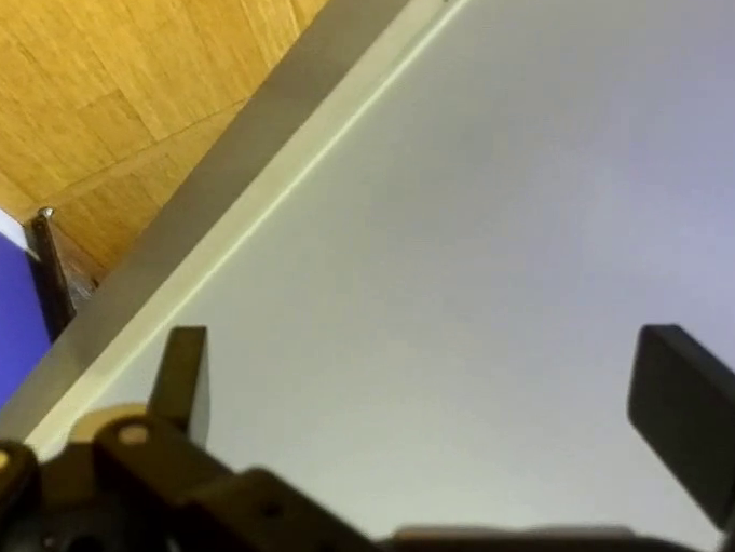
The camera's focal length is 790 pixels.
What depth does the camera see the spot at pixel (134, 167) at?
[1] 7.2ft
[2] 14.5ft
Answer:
1
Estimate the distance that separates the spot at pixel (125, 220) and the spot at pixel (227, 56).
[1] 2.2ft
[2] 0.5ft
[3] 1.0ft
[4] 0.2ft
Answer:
1
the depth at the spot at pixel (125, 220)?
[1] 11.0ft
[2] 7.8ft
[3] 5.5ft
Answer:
2
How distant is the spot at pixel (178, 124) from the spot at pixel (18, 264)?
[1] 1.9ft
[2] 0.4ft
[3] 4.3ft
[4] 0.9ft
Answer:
1
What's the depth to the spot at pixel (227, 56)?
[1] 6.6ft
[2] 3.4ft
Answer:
1
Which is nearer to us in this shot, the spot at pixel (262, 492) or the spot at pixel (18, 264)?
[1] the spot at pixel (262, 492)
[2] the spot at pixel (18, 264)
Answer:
1
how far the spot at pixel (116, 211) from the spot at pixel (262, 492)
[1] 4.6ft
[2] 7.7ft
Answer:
2
